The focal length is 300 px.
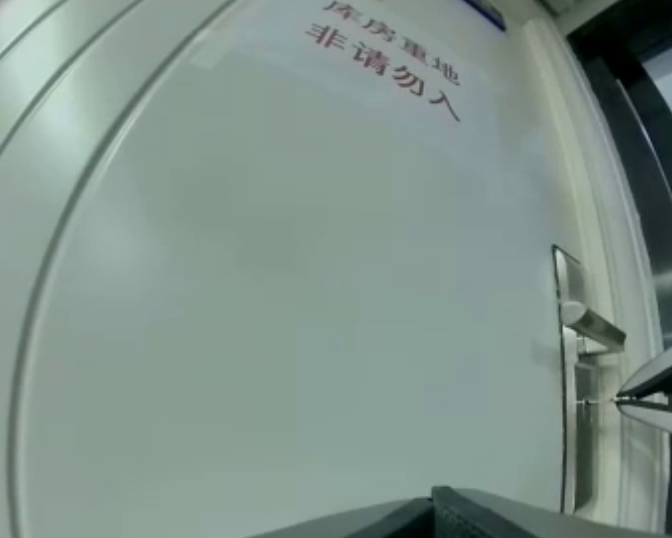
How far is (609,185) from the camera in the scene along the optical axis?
1.275 feet

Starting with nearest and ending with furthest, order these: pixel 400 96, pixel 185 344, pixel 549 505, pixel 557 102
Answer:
pixel 185 344 → pixel 549 505 → pixel 400 96 → pixel 557 102

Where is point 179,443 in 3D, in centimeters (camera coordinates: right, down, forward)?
(-8.5, 8.2, 13.6)

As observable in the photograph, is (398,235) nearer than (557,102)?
Yes

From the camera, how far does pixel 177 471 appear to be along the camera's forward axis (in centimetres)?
13.0

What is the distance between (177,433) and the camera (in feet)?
0.45

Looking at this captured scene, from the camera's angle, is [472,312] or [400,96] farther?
[400,96]

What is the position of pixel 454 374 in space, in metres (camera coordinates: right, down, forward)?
(0.087, 0.078, 0.202)

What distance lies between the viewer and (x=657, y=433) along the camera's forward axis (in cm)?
20.5

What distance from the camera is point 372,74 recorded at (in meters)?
0.30

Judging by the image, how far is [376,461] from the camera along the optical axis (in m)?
0.16

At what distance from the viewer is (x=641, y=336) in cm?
26.7

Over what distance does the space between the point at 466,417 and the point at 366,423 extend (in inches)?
3.33

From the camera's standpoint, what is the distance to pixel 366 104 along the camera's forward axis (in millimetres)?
276

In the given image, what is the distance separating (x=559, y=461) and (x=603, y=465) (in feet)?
0.30

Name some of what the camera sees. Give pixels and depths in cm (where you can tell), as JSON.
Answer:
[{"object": "sign", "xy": [382, 46]}, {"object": "door", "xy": [225, 304], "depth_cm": 17.2}]

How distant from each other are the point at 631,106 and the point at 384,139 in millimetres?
1069

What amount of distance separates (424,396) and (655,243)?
0.73 metres
